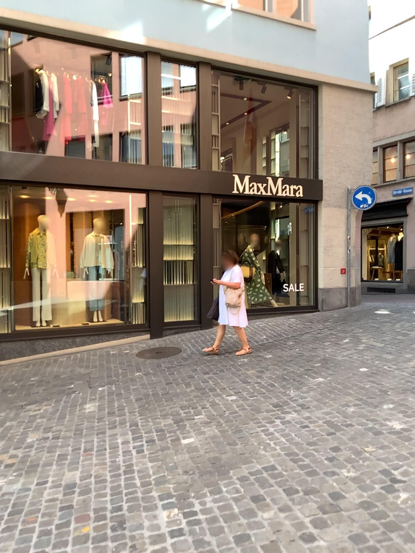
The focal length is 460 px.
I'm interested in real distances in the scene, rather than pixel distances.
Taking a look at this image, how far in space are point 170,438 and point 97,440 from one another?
2.12 feet

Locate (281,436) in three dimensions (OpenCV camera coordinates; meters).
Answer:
(0.56, 1.25, 3.57)

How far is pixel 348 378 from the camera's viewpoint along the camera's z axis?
4.90 meters

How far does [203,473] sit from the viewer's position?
3.10 m

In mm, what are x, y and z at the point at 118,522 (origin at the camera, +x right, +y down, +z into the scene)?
(-502, 1391, 2584)

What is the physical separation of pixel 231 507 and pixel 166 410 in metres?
2.00

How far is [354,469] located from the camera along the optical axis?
291 centimetres

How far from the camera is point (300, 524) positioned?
2.39 metres

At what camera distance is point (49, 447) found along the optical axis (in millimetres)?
3857

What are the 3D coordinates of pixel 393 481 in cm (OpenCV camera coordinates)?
(109, 122, 270)

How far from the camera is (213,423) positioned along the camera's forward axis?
4027 mm

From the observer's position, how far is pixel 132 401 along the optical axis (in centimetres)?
495

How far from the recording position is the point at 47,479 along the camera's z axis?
3.24 m

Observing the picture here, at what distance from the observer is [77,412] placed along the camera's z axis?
473cm
